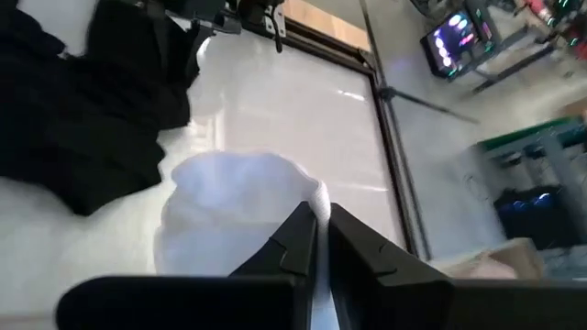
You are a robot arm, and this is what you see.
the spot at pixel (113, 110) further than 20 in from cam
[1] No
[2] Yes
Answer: 1
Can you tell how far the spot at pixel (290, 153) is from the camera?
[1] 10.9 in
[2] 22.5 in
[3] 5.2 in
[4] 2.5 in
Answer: 2
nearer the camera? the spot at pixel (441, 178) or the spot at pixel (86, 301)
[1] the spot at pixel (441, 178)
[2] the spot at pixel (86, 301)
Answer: 2
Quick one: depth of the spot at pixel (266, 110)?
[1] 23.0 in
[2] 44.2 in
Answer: 1
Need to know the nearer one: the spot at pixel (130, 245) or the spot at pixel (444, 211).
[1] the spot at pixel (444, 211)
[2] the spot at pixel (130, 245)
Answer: 2
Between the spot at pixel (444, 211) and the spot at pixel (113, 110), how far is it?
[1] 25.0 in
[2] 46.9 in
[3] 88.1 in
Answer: 3
